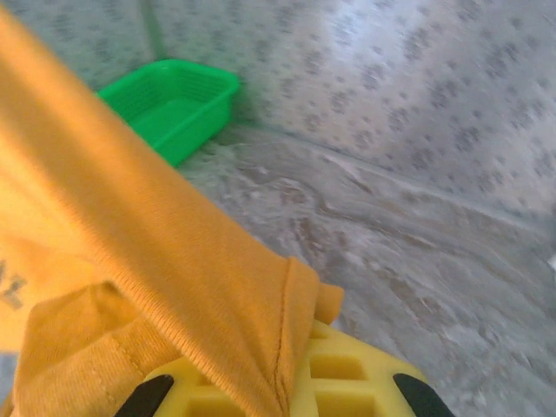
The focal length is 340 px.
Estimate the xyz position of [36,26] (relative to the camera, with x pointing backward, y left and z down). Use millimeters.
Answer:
(-618, 447, -335)

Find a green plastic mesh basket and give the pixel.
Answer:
[174, 104]

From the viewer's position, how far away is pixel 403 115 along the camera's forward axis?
58.2 centimetres

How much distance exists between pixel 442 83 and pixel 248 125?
0.419 metres

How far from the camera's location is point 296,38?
1.983 ft

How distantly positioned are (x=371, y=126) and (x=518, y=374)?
1.435ft

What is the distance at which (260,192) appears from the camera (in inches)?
24.92

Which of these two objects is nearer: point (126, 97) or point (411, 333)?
point (411, 333)

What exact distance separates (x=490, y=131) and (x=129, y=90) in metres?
0.729

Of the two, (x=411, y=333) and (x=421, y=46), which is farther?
(x=421, y=46)

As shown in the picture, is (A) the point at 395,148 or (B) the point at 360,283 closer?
(B) the point at 360,283

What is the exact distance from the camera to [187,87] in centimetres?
81.9

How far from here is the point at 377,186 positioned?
2.049ft

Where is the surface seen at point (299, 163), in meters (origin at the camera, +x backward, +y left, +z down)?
(-0.680, -0.040, -0.090)

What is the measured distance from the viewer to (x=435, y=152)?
1.943 feet

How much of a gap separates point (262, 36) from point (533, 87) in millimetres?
451

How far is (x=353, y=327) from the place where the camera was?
45.2 centimetres

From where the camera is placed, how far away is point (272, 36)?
632mm
